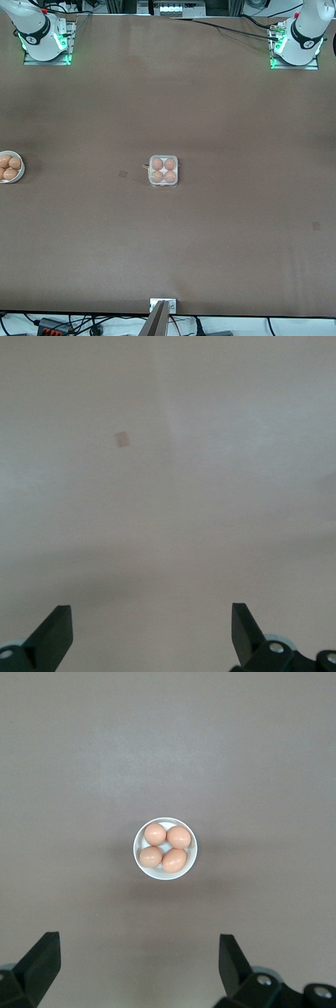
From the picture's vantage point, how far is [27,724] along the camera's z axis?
0.511 m

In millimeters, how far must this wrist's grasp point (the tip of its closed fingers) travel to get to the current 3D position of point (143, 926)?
439

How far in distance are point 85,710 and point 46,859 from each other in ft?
1.000

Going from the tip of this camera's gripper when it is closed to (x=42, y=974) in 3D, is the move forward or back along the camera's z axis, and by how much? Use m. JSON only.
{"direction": "back", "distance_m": 0.038}

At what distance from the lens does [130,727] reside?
51.8cm

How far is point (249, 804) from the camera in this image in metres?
0.547

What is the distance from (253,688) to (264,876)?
37.0cm

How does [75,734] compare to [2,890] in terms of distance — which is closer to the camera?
[75,734]

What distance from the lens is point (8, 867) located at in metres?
0.553

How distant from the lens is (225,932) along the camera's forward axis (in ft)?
1.932

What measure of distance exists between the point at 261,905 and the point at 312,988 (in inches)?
20.10

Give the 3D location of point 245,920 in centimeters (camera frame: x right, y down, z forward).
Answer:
(16.8, 17.3, 58.5)

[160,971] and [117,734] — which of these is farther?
[160,971]

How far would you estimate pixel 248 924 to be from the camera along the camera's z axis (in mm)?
587

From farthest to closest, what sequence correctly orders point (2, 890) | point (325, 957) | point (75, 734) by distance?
point (325, 957) > point (2, 890) > point (75, 734)

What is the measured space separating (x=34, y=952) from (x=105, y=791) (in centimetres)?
44.1

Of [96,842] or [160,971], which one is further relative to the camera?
[160,971]

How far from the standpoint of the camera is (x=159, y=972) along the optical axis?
0.600 metres

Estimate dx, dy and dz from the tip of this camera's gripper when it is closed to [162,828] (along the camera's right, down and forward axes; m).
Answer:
(0.006, -0.082, 0.343)

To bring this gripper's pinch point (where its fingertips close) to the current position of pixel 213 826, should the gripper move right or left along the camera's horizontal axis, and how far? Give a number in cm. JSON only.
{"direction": "right", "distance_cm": 10.7}

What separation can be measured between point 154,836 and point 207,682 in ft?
1.007

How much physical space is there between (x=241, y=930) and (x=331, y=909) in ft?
0.645

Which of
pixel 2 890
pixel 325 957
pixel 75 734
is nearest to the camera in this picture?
pixel 75 734

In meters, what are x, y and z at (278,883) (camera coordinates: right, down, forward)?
(0.233, 0.092, 0.574)

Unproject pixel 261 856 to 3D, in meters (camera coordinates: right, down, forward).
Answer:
(0.193, 0.034, 0.564)

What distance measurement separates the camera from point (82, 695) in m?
0.506

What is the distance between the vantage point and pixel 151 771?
20.91 inches
